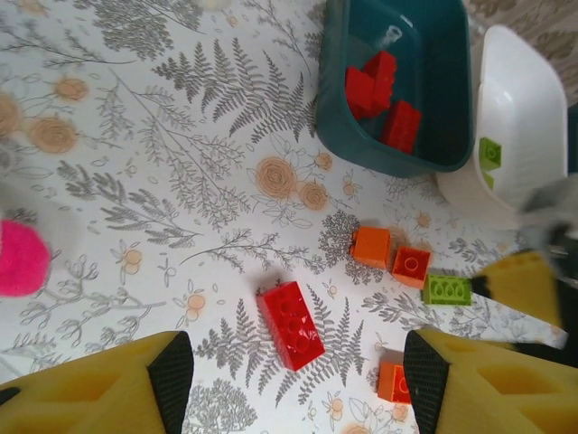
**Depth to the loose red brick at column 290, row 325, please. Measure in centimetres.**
around 28.0 cm

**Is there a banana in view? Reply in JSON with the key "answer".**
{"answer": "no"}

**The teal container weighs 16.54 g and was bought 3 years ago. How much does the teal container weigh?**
The teal container weighs 16.54 g.

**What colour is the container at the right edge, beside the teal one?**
White

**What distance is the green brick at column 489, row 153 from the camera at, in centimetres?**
around 43.8 cm

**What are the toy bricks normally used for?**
Building things in play

